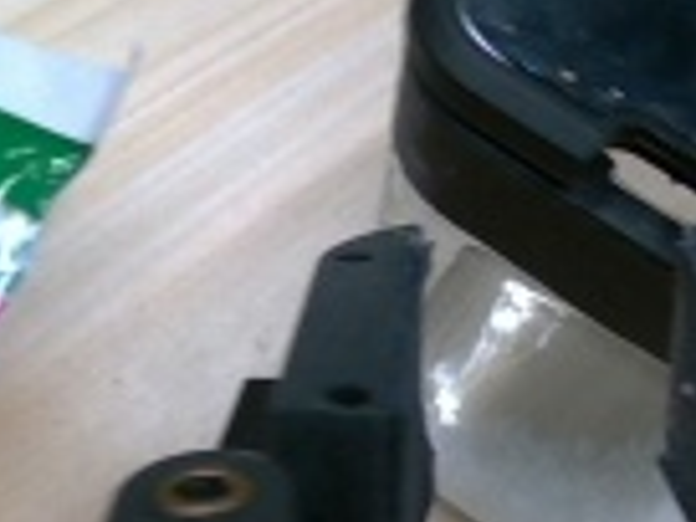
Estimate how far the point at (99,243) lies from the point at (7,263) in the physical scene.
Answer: 0.069 meters
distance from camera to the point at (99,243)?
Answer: 0.210 meters
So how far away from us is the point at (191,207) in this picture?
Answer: 0.217 meters
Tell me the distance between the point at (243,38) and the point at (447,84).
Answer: 0.133 meters
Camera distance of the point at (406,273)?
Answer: 0.100 meters
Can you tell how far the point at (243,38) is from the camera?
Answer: 0.246 meters
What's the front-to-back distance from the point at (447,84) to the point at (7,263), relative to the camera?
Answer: 0.021 meters
